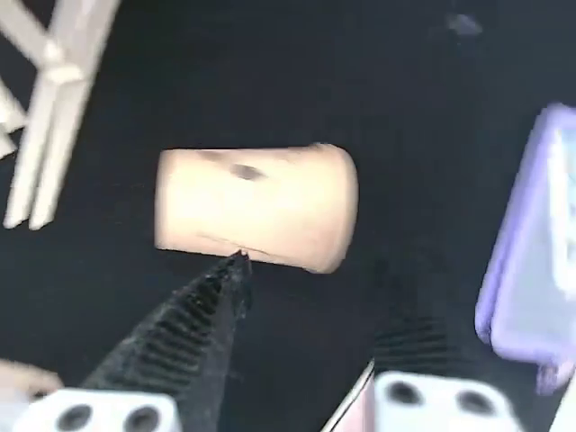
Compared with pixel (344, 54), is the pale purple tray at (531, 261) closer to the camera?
nope
